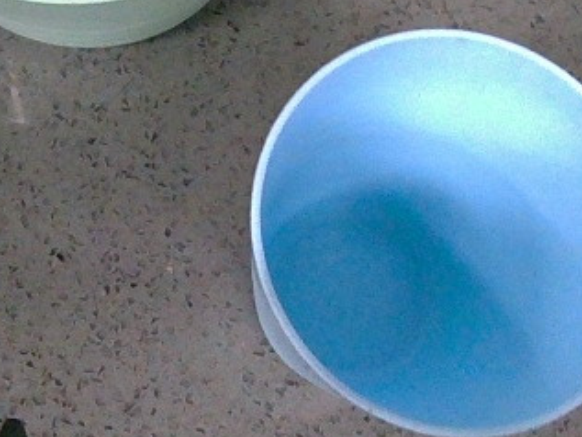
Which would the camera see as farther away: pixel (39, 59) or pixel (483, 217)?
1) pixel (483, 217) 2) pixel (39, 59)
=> 2
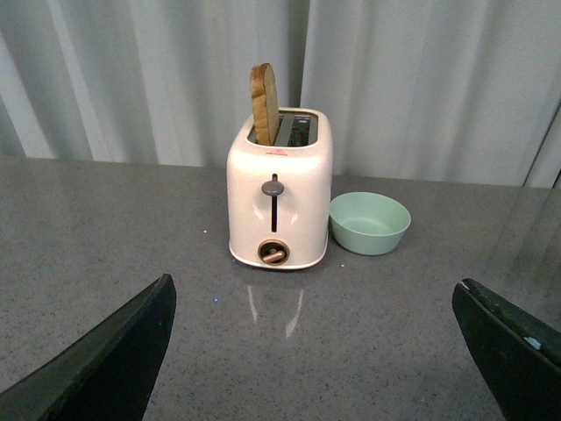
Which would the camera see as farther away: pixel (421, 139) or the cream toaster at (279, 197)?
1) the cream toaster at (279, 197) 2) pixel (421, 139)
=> 2
